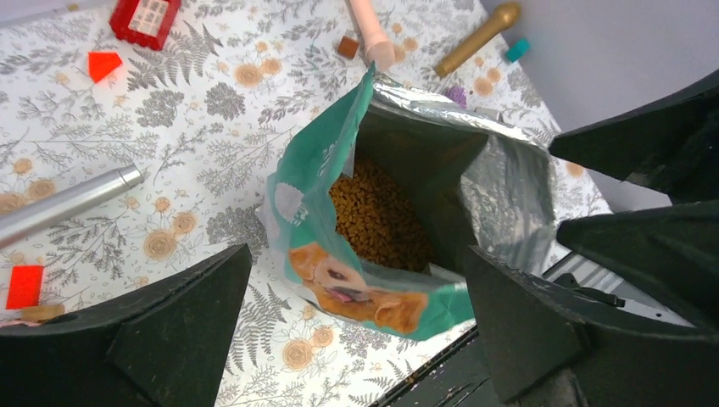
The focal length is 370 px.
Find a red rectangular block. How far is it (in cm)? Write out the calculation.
Pixel: (25, 279)
Opposite edges: (21, 307), (28, 265)
Span in the image = sqrt((28 - 21)^2 + (307 - 265)^2) = 43 px
True span: about 4.8 cm
Depth = focal length * true span / span in the image = 370 * 4.8 / 43 = 41.3 cm
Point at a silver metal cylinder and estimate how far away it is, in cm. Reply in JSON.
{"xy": [46, 212], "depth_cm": 43.6}
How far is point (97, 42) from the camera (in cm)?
52.7
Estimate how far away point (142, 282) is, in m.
0.471
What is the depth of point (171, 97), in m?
0.537
